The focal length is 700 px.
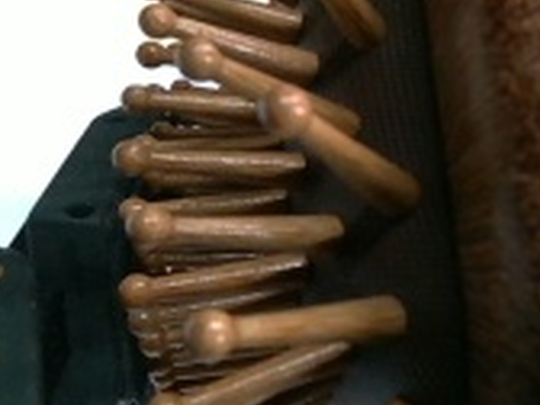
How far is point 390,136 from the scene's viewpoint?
2.86 inches

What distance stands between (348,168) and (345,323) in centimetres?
1.6

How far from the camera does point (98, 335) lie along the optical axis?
0.305ft

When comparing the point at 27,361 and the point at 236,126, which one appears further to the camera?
the point at 236,126

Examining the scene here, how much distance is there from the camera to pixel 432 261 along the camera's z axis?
0.068 meters

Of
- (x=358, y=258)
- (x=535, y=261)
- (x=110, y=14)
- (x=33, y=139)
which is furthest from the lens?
(x=110, y=14)

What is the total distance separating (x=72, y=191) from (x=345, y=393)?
0.148ft

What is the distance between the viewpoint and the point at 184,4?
0.089 meters

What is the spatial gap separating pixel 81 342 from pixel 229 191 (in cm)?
2.8

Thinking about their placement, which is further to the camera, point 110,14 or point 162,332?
point 110,14

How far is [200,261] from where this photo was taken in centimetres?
8.5

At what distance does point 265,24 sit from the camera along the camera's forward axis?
89mm

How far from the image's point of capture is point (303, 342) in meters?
0.074

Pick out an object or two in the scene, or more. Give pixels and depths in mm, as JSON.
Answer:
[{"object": "brush", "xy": [496, 159], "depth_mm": 56}]

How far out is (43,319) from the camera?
82mm

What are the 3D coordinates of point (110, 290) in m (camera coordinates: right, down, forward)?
(-0.020, 0.011, 0.090)

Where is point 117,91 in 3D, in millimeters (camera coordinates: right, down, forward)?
(-63, -46, 285)

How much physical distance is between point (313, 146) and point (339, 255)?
0.56 inches
